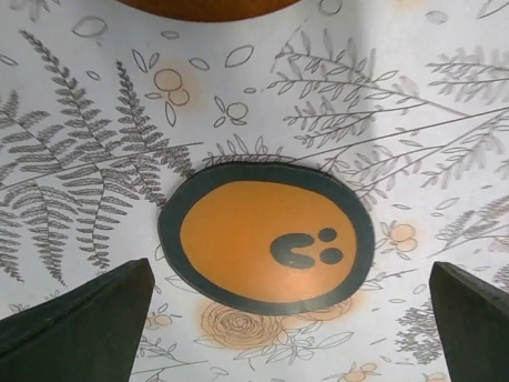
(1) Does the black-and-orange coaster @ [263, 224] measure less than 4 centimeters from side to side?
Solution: No
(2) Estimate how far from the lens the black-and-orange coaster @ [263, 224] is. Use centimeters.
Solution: 19.2 centimeters
